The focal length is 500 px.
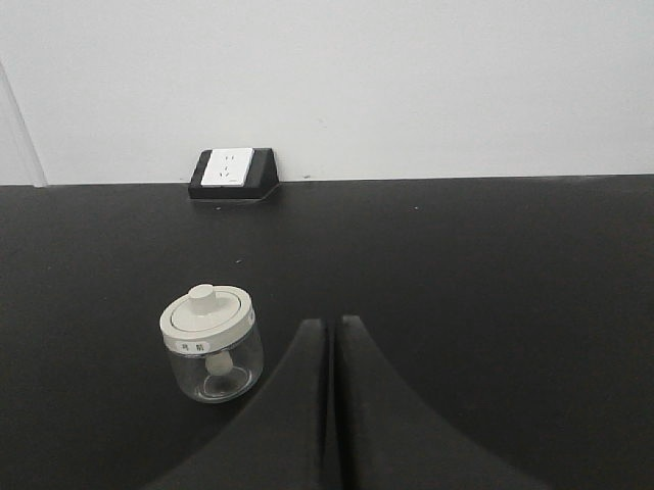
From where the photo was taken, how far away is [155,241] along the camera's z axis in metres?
0.795

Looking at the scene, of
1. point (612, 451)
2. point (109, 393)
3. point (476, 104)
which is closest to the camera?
point (612, 451)

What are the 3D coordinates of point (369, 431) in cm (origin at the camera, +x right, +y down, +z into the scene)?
(0.6, 2.9, 7.2)

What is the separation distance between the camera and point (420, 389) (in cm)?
44.2

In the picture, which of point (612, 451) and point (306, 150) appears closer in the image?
point (612, 451)

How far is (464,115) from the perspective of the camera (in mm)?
823

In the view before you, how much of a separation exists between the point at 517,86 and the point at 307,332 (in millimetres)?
768

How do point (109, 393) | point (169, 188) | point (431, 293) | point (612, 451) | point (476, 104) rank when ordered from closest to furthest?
point (612, 451) < point (109, 393) < point (431, 293) < point (476, 104) < point (169, 188)

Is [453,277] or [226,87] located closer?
[453,277]

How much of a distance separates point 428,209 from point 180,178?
53.6 centimetres

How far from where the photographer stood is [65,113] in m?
1.048

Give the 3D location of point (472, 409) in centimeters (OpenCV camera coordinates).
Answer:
(12.1, 14.9, 41.5)

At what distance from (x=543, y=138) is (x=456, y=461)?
2.730 feet

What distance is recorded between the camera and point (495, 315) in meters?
0.522

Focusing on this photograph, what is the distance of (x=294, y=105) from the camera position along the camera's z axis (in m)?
0.897

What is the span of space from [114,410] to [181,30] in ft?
2.194

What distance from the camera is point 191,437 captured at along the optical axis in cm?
42.8

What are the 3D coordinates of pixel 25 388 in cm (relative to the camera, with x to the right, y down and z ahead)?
(-30.3, 16.2, 51.4)

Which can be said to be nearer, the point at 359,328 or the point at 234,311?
the point at 359,328

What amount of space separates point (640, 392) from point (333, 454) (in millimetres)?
252

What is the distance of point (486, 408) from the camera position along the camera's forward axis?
0.415m

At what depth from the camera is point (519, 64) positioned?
76.5 centimetres

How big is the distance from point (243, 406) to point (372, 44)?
0.598 meters
